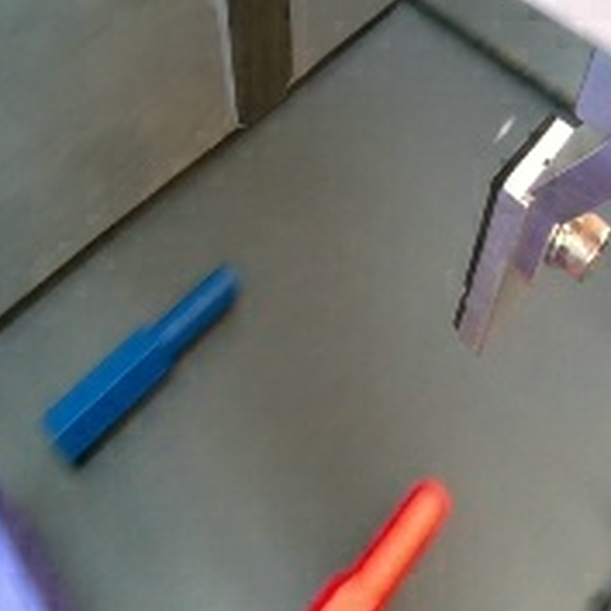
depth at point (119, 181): 304 mm
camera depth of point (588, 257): 112 mm
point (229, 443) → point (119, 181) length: 132 mm
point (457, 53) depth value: 384 mm
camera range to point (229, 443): 252 mm
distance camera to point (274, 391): 264 mm
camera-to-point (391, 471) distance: 245 mm
